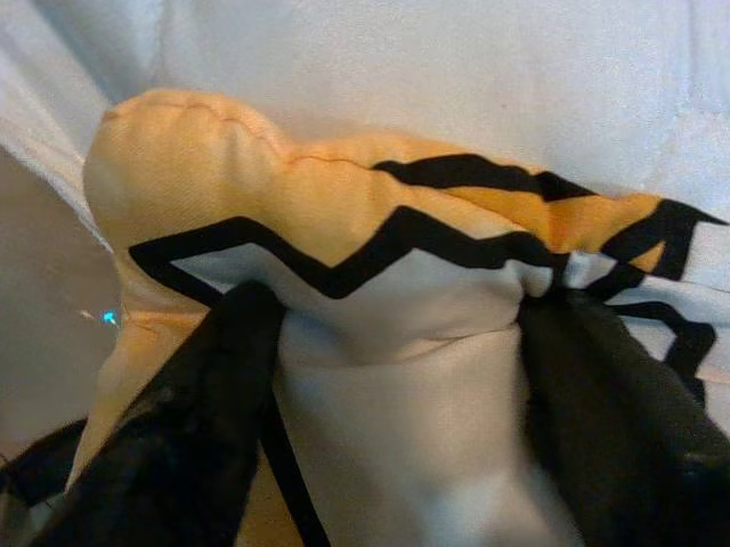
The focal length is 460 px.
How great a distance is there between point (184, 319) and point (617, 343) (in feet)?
0.285

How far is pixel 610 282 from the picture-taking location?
0.283ft

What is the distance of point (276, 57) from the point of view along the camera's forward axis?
91 millimetres

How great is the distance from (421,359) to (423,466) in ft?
0.060

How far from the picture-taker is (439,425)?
0.262 feet

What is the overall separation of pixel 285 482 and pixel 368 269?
0.051 meters

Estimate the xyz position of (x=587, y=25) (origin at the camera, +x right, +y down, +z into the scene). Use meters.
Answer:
(0.044, -0.049, 0.088)

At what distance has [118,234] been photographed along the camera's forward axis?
9.0 centimetres

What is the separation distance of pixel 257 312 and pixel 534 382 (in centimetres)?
5.3

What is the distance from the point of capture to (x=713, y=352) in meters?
0.092

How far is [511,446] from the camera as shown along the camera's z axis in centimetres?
8.2

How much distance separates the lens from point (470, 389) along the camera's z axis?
8.2 cm

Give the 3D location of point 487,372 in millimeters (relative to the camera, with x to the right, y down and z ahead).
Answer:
(23, 18, 84)

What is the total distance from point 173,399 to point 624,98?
0.097 m

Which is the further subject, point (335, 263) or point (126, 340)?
point (126, 340)

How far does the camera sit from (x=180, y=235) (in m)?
0.086

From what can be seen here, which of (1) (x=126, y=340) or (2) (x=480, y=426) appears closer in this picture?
(2) (x=480, y=426)

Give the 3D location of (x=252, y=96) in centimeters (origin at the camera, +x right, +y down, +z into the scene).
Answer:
(-2.3, -3.7, 9.4)

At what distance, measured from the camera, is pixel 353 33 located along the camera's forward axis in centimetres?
8.8

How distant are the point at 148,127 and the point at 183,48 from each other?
2.6 centimetres

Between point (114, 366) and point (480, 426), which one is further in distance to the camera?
point (114, 366)
